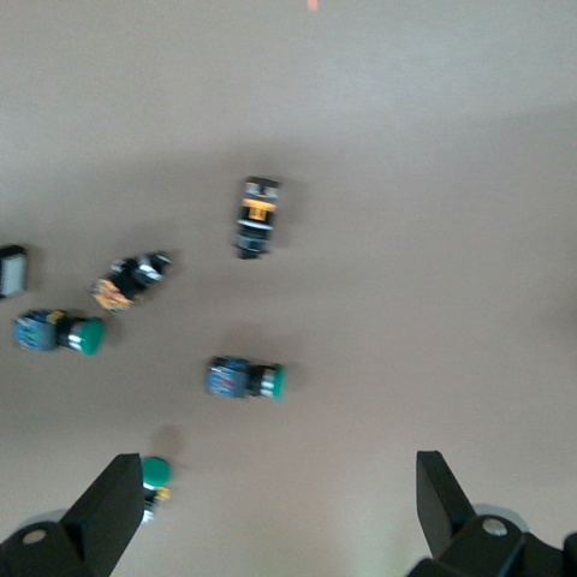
Is the green-capped pushbutton seen at (156,471) right of the gripper or left of it? left
Forward gap along the tool axis between gripper tips and the green-capped pushbutton seen at (156,471) in millimetres? 349
